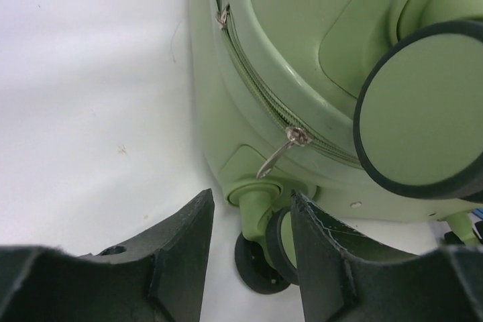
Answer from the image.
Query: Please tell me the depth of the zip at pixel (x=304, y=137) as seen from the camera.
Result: Looks like 15.0 centimetres.
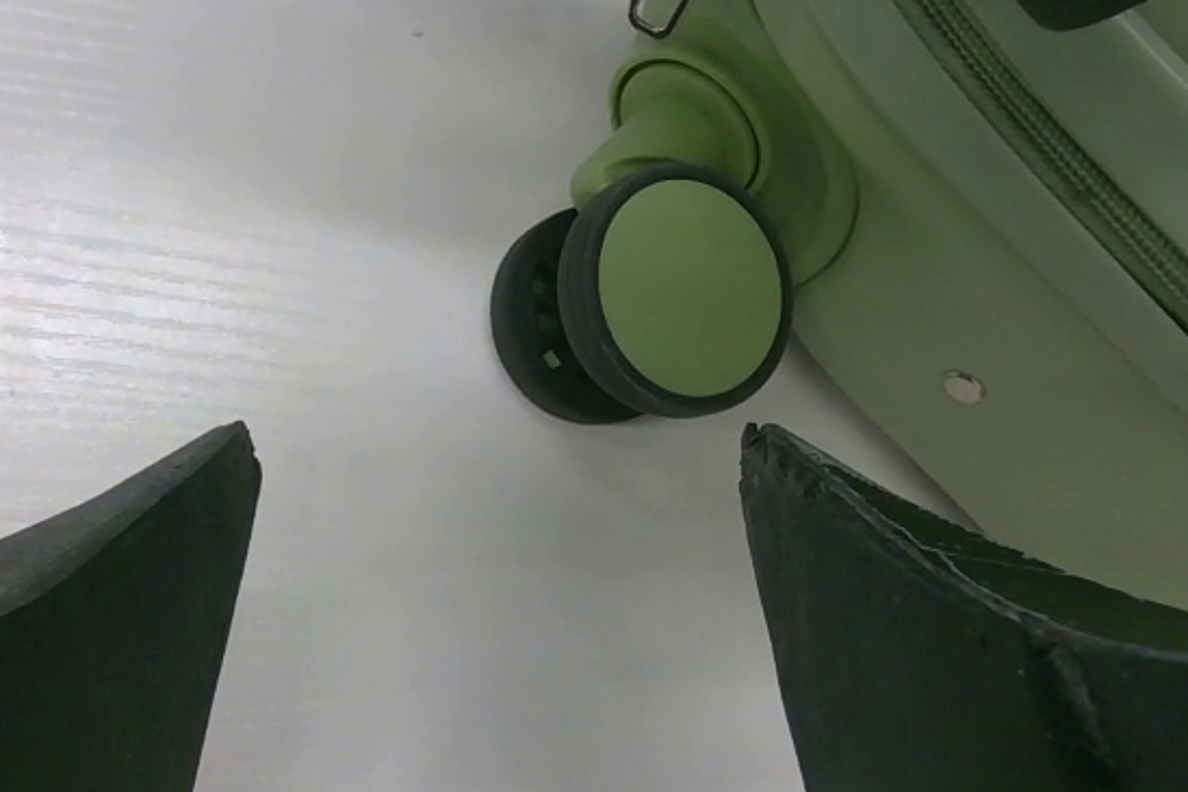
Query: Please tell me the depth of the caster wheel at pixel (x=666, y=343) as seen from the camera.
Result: Looks like 19.2 centimetres.
